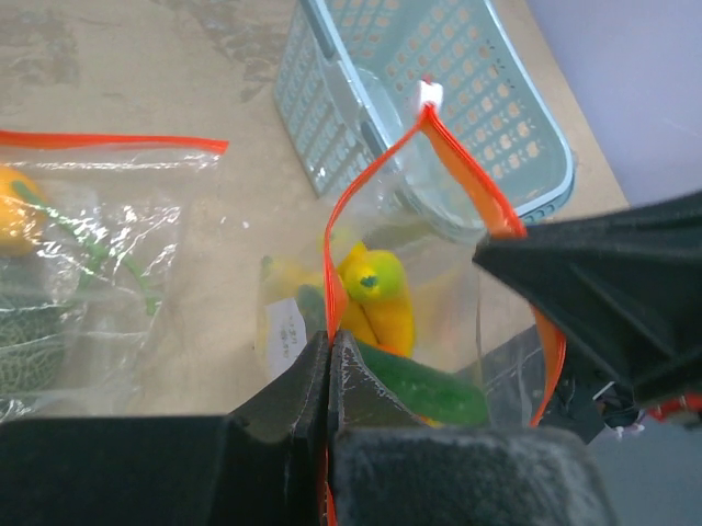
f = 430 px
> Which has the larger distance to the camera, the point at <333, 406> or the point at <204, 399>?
The point at <204, 399>.
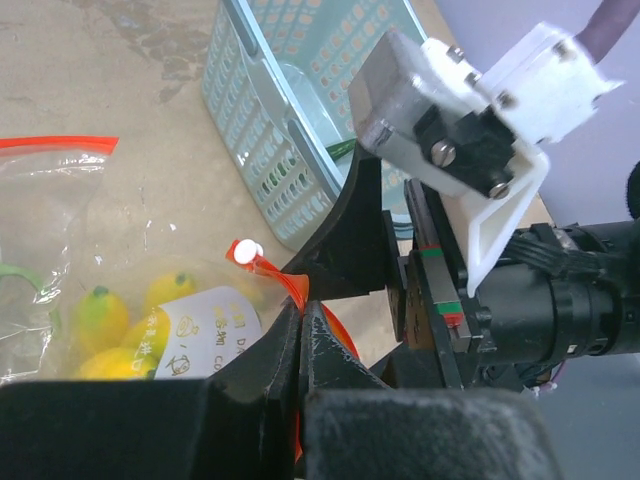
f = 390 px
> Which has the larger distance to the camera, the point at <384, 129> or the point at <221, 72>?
The point at <221, 72>.
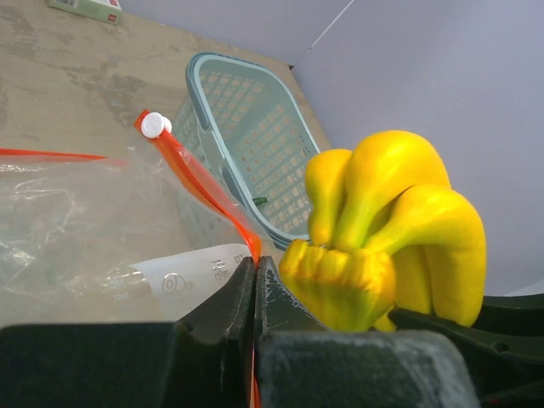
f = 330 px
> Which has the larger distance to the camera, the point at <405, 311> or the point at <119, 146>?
The point at <119, 146>.
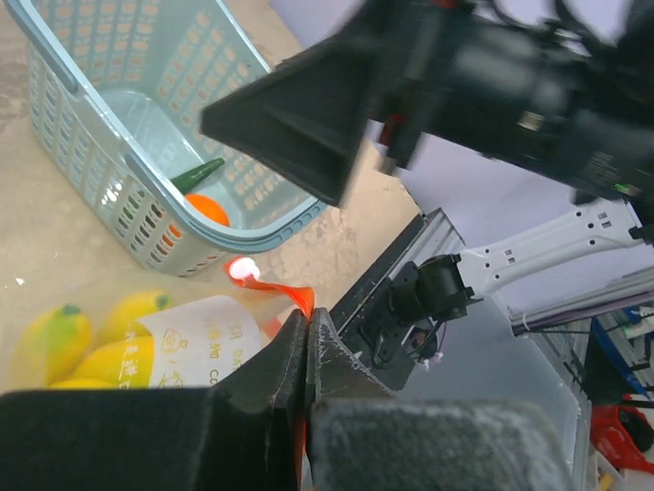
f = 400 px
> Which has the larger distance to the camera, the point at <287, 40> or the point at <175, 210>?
The point at <287, 40>.
